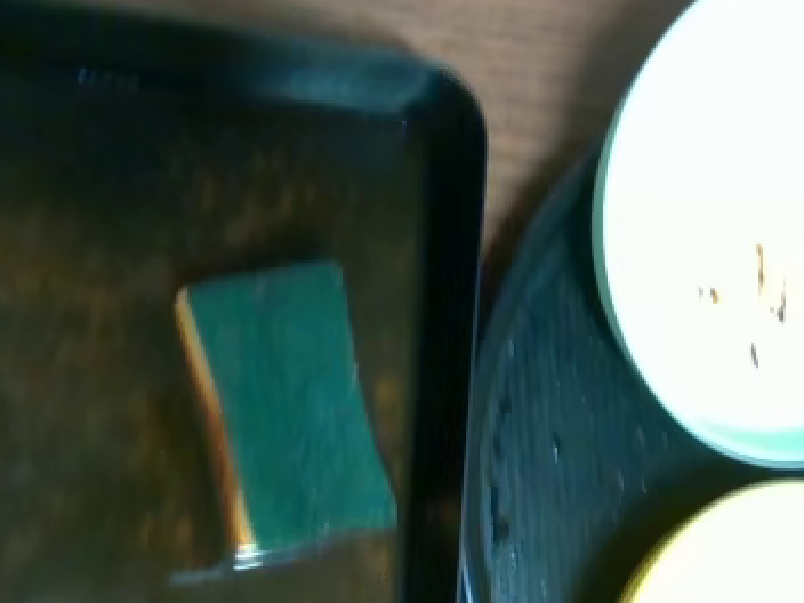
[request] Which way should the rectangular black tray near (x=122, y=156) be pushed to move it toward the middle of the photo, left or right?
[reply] Right
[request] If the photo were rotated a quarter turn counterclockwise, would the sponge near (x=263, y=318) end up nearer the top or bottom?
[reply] Bottom
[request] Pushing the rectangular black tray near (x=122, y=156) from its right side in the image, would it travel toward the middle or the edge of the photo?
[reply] The edge
